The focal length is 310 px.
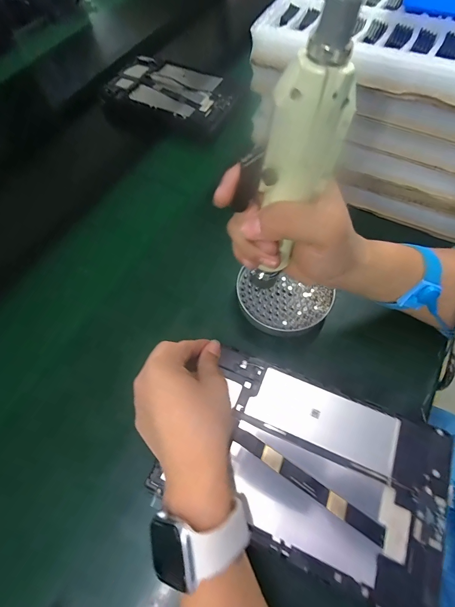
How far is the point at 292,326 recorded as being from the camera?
0.352 meters

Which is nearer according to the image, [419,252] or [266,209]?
[266,209]

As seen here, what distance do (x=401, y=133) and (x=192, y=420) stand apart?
0.363 metres

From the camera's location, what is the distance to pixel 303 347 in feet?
1.162

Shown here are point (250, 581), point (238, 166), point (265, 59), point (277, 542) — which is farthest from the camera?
point (265, 59)

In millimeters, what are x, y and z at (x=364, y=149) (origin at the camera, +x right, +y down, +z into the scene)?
(164, -185, 367)

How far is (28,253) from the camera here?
626mm

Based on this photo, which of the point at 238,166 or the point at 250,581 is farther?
the point at 250,581

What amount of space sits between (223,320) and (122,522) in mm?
223

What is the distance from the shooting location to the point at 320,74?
0.459 feet

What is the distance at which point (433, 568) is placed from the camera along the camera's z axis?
0.239 m

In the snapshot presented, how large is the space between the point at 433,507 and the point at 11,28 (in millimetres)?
1111

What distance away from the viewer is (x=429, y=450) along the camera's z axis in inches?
10.87

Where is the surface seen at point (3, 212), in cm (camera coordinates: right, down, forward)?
(-44.5, -18.1, 60.7)

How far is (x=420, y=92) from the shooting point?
29.5 centimetres

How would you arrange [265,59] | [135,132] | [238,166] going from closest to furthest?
[238,166] → [265,59] → [135,132]

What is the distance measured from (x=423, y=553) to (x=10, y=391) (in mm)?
431

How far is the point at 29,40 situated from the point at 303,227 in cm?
88.2

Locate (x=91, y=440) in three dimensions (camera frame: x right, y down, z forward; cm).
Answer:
(-14.4, 14.5, 32.4)

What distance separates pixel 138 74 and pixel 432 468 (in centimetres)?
74.4

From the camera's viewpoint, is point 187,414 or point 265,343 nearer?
point 187,414

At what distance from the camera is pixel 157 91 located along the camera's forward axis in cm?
54.7

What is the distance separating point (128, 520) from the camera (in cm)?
28.7
